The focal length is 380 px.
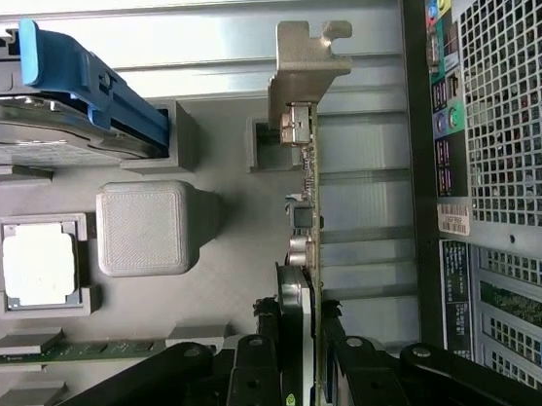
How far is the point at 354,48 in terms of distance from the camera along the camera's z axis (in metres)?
0.261

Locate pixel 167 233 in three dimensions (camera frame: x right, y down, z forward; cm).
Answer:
(-3.1, 0.9, 11.4)

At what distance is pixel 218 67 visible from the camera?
0.858ft

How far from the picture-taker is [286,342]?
0.138 m

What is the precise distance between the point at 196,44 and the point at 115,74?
135 millimetres

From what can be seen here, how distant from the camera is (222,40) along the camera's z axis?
10.28 inches

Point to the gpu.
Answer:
[304,204]

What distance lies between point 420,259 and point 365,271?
0.123 ft

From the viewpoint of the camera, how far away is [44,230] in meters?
0.239

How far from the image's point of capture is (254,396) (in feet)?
0.260

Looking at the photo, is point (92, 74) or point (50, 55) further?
point (92, 74)

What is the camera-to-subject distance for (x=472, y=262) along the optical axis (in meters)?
0.245

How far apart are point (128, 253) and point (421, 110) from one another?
204 millimetres

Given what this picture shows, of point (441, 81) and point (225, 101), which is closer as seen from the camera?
point (441, 81)

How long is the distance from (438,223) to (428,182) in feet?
0.089

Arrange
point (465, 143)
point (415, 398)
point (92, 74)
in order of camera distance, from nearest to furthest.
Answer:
point (415, 398)
point (92, 74)
point (465, 143)

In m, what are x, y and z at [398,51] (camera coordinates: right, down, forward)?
(0.088, -0.105, 0.260)

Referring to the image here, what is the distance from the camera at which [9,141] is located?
14.5 cm
